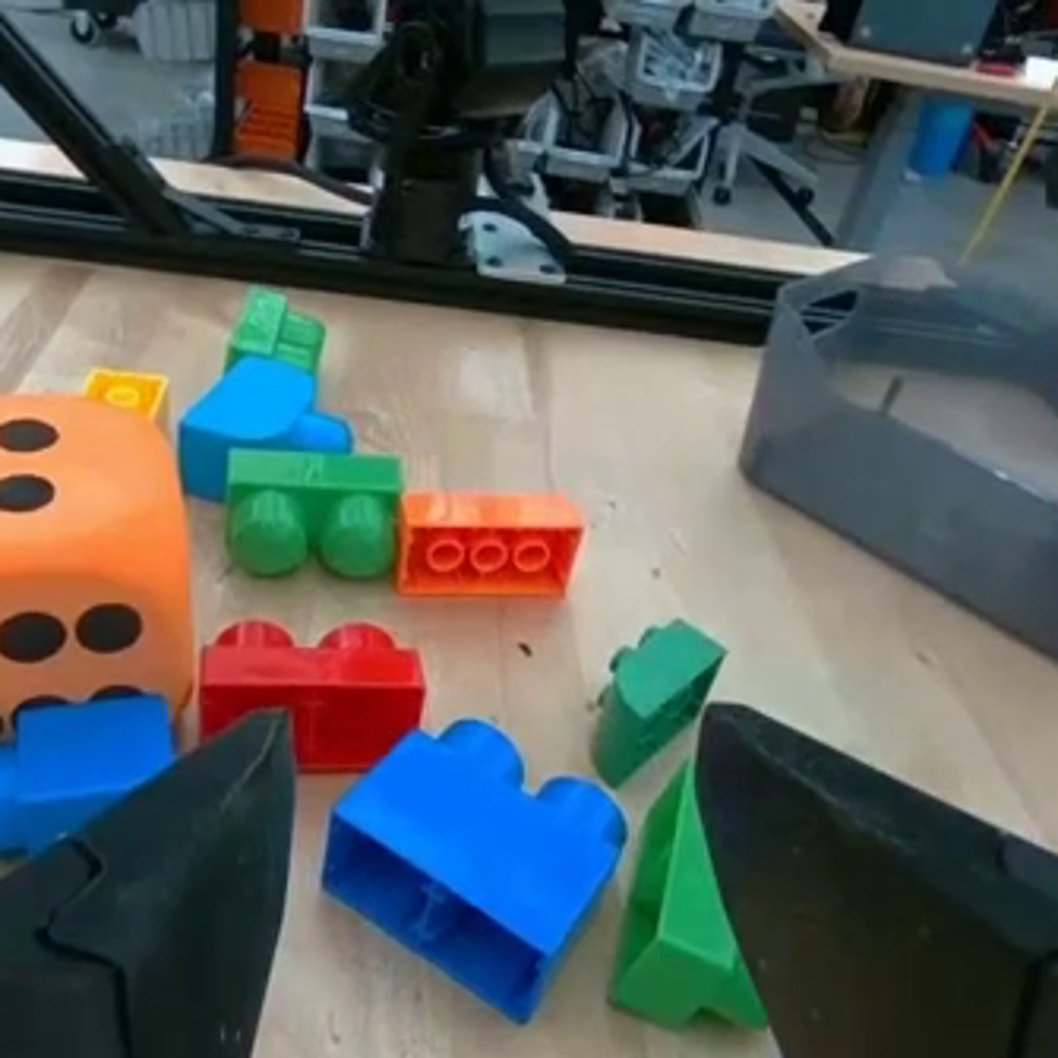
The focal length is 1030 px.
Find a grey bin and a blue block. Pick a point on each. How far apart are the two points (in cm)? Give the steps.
Grey bin: at (939, 393), depth: about 53.8 cm
Blue block: at (468, 863), depth: about 24.7 cm
Offset across the image: about 31.6 cm
Depth offset = 53.8 - 24.7 = 29.1 cm
Total distance = sqrt(offset across the image^2 + depth offset^2) = sqrt(31.6^2 + 29.1^2) = 43.0 cm
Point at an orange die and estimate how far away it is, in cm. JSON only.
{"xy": [20, 513], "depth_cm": 25.1}
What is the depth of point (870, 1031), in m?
0.073
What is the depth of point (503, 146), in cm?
55.0
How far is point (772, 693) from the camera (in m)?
0.353
